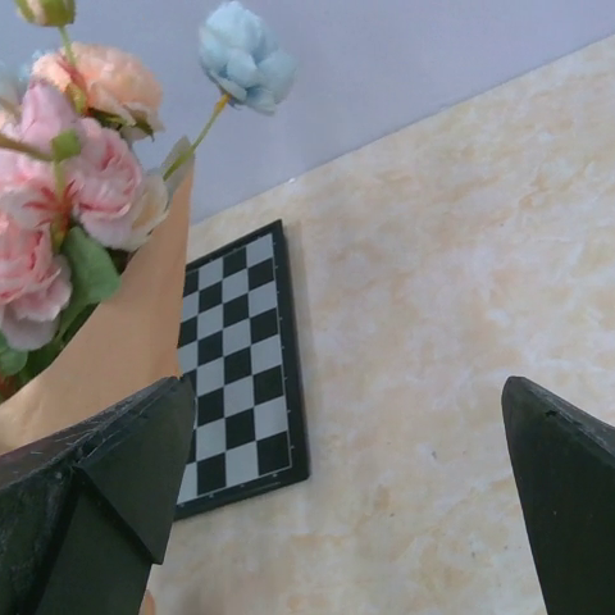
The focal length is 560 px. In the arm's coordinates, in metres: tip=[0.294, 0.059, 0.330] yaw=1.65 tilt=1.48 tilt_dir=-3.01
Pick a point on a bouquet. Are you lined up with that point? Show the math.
Bouquet: at (19, 205)
Spot straight below the gripper: (555, 570)
Offset right in the picture ≈ -0.137 m
Offset up in the picture ≈ 0.098 m
Picture right, in the arm's axes = (cos(yaw), sin(yaw)) = (cos(1.65), sin(1.65)) = (-0.079, 0.997)
Picture up, in the arm's axes = (-sin(yaw), cos(yaw)) = (-0.997, -0.079)
Move = offset right × picture right + offset up × picture up = -0.137 × (-0.079, 0.997) + 0.098 × (-0.997, -0.079) = (-0.087, -0.144) m
New position = tip + move = (0.294, 0.059) + (-0.087, -0.144) = (0.207, -0.085) m
Length of the move = √((-0.087)² + (-0.144)²) = 0.168 m
Lined up (within 0.02 m)? 0.168 ≥ 0.02, so no
